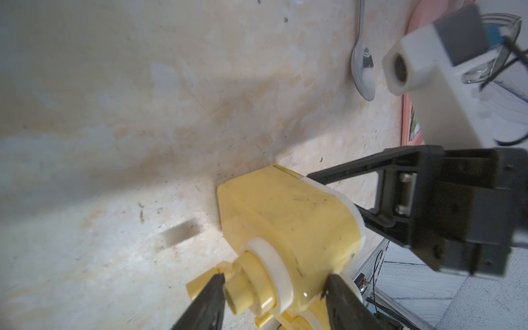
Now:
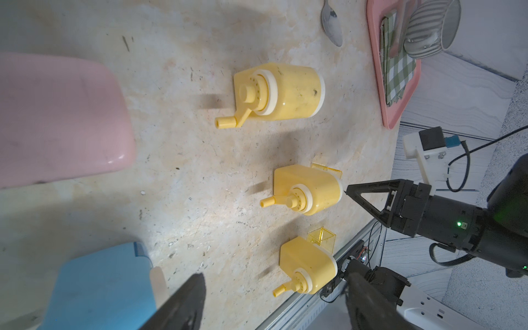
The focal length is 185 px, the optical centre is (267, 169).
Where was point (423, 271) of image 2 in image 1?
[419, 297]
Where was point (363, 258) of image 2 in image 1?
[362, 290]
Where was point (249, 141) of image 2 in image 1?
hidden
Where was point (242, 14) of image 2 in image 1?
[230, 92]
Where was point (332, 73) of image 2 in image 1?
[354, 126]
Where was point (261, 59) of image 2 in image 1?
[260, 147]
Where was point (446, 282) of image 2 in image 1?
[443, 311]
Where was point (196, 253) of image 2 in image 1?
out of view
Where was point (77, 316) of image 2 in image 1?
out of view
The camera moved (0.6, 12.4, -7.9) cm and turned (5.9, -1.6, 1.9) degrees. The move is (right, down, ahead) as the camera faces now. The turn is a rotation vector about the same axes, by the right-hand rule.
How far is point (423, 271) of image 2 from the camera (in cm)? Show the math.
Match in image 1: (419, 297)
Lens distortion: small, but non-square pixels can throw off triangulation
Estimated depth: about 67.0 cm
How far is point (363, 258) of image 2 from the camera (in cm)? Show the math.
Match in image 1: (362, 290)
Lens distortion: small, but non-square pixels can throw off triangulation
Estimated depth: about 59.0 cm
